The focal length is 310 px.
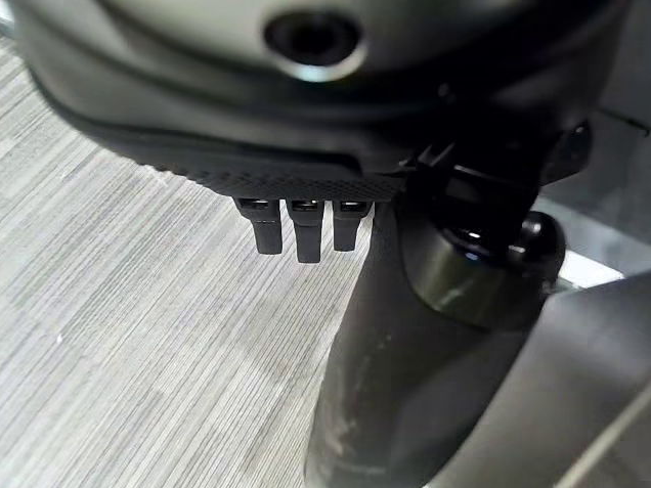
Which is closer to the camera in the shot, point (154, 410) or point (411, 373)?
point (411, 373)

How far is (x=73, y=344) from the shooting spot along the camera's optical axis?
523mm

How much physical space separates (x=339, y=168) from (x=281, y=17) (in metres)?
0.026

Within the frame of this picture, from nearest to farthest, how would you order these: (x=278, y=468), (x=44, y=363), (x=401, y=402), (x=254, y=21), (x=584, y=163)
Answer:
1. (x=254, y=21)
2. (x=401, y=402)
3. (x=584, y=163)
4. (x=278, y=468)
5. (x=44, y=363)

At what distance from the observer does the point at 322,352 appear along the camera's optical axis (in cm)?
49.6

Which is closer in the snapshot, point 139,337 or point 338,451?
point 338,451

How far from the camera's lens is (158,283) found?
559 mm

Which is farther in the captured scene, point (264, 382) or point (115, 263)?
point (115, 263)

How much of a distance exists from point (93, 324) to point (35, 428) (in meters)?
0.163

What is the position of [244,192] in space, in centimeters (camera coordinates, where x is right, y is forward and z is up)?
(-2.1, 8.1, 1.3)

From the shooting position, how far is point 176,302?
544 millimetres

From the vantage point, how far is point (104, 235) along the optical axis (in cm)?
60.6

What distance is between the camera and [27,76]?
800 millimetres

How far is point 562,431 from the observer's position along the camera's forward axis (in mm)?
95

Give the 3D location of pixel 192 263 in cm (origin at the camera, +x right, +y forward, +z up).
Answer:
(-23.8, 57.2, -3.6)

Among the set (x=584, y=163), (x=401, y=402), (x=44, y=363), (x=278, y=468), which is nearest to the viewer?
(x=401, y=402)

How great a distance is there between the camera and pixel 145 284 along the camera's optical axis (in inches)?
22.08

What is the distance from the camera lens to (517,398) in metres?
0.104

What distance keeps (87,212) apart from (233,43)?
73.6 centimetres

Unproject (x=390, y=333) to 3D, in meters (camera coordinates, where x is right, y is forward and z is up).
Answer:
(0.013, 0.062, -0.018)

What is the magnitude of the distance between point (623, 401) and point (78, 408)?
2.110 feet

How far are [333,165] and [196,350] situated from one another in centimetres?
52.8

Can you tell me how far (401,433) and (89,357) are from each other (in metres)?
0.609
